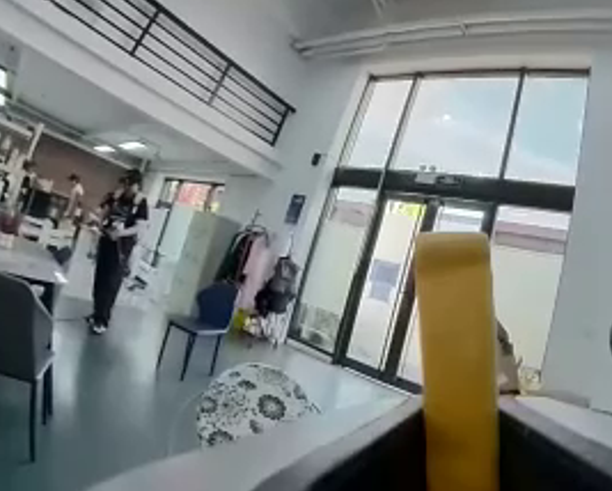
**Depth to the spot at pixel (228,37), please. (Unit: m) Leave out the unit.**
4.95

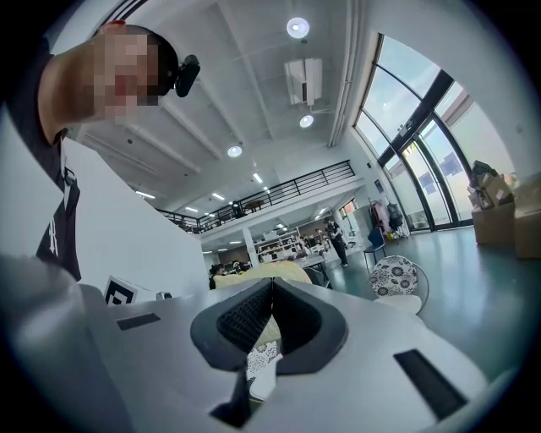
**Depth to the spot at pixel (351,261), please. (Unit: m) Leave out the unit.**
3.54

